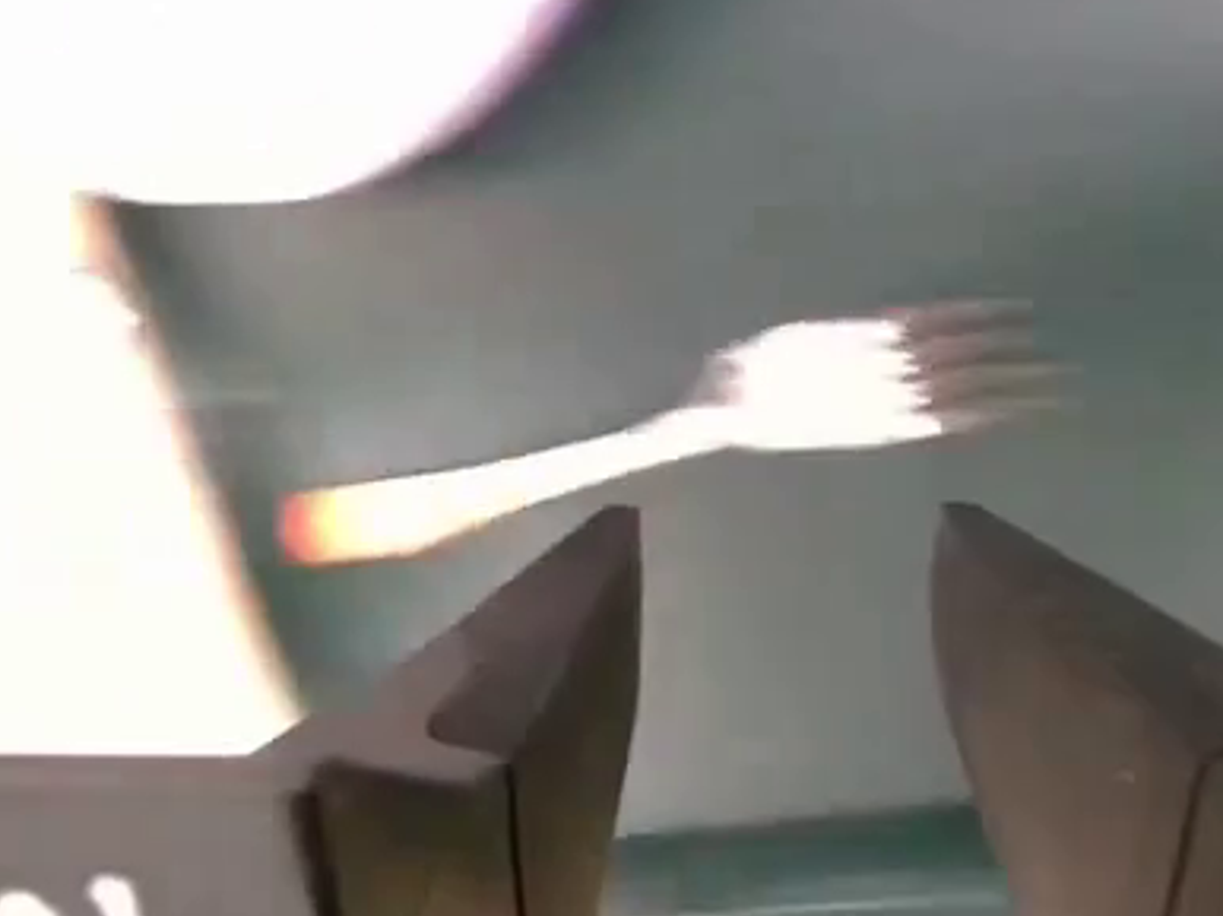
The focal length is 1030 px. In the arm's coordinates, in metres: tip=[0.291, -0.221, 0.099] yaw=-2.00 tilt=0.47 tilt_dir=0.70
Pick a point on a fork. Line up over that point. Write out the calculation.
Fork: at (711, 435)
Spot straight below the gripper: (959, 391)
Gap right in the picture ≈ -0.054 m
Gap up in the picture ≈ -0.015 m
Picture right, in the arm's axes = (cos(yaw), sin(yaw)) = (cos(-2.00), sin(-2.00)) = (-0.416, -0.909)
Picture up, in the arm's axes = (-sin(yaw), cos(yaw)) = (0.909, -0.416)
Move = gap right × picture right + gap up × picture up = -0.054 × (-0.416, -0.909) + (-0.015) × (0.909, -0.416) = (0.009, 0.055) m
Goal = tip + move = (0.291, -0.221) + (0.009, 0.055) = (0.300, -0.166) m
Distance to move = √(0.009² + 0.055²) = 0.056 m
Lined up to begin with (within 0.02 m)? 0.056 ≥ 0.02, so no
